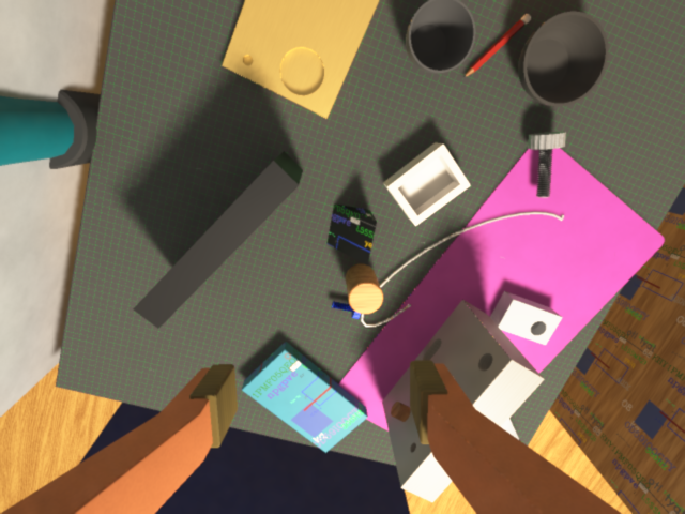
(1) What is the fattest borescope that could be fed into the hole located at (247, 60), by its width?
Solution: approx. 11 mm
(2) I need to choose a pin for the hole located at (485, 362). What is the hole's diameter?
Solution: approx. 21 mm
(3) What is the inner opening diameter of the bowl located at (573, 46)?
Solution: approx. 83 mm
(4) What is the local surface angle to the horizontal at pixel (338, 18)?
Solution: approx. 0 deg
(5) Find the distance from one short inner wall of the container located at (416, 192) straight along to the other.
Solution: approx. 61 mm
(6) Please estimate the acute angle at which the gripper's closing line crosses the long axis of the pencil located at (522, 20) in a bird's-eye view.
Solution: approx. 41 deg
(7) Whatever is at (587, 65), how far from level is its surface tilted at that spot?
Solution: approx. 69 deg
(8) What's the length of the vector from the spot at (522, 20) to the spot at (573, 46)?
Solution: approx. 63 mm
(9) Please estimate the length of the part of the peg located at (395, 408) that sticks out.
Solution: approx. 16 mm
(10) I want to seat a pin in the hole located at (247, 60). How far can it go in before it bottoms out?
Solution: approx. 6 mm
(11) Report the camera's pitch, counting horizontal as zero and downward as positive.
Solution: approx. 71 deg
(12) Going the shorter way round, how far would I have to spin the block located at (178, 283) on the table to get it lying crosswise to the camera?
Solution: approx. 44 deg
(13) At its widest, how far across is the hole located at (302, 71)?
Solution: approx. 48 mm
